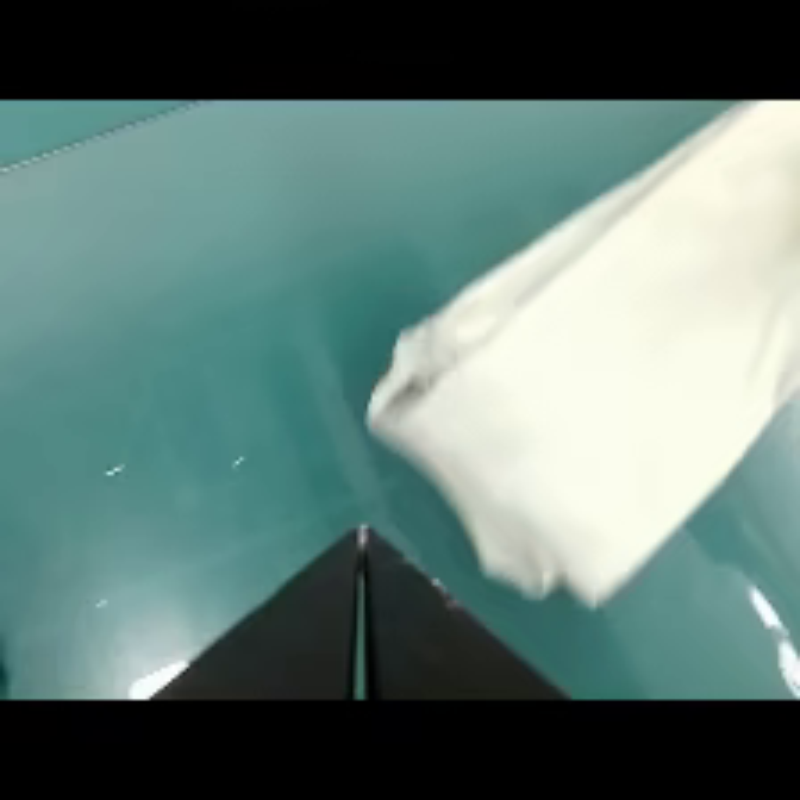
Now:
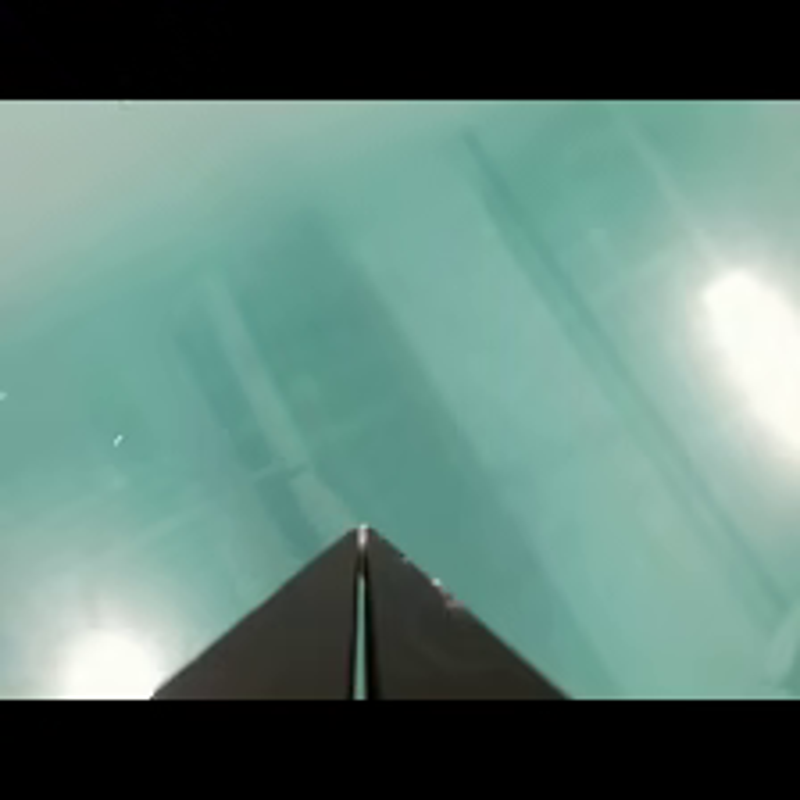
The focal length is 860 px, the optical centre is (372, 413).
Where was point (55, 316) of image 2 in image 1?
[192, 340]
